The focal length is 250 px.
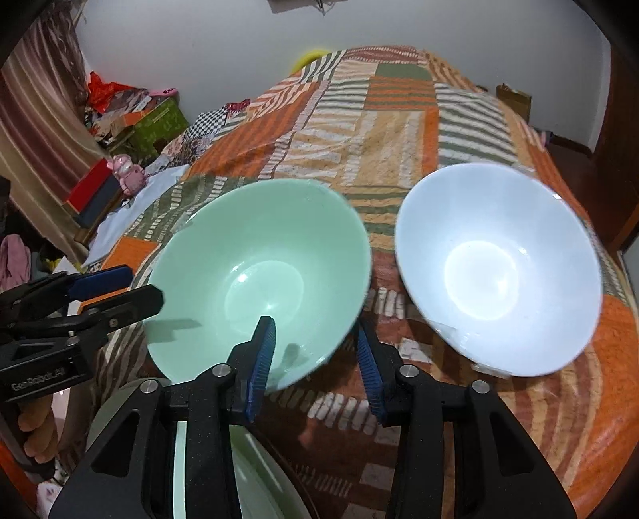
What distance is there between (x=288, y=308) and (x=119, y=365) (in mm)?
179

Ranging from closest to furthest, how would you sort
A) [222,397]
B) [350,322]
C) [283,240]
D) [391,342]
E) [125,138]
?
1. [222,397]
2. [350,322]
3. [391,342]
4. [283,240]
5. [125,138]

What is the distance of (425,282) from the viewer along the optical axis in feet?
0.41

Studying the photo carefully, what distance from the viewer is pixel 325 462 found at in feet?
0.30

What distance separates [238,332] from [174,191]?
0.26 metres

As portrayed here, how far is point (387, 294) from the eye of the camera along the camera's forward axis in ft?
0.49

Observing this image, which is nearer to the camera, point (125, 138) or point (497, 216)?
point (497, 216)

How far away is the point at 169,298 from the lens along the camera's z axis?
0.485 feet

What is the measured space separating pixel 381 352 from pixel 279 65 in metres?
1.56

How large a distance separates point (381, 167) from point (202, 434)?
288 millimetres

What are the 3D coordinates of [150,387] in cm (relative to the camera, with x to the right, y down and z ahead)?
(-5.4, 4.0, 6.1)

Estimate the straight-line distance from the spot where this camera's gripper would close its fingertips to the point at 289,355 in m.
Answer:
0.03

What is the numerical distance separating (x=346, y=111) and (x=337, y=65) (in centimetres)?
20.8

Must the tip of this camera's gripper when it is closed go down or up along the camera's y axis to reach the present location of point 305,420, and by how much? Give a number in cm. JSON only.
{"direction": "down", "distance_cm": 4.5}

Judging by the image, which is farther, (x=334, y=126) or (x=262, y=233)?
(x=334, y=126)

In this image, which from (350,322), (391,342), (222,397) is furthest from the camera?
(391,342)

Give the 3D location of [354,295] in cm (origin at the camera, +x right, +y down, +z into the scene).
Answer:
(1.9, 1.4, 11.2)

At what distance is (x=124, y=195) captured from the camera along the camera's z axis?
2.754 ft

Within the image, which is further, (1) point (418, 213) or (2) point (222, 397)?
(1) point (418, 213)

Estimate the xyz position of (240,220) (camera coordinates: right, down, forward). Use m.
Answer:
(-0.054, -0.034, 0.177)

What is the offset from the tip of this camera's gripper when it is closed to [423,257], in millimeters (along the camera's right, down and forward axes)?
(65, -41, 6)

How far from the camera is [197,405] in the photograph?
57 millimetres

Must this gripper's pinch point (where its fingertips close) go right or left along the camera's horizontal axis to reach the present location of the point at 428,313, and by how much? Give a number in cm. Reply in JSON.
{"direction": "right", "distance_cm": 5.0}

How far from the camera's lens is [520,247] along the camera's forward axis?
134mm

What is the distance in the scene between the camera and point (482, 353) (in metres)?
0.08

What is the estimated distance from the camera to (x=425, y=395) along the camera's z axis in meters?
0.06

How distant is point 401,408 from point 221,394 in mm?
56
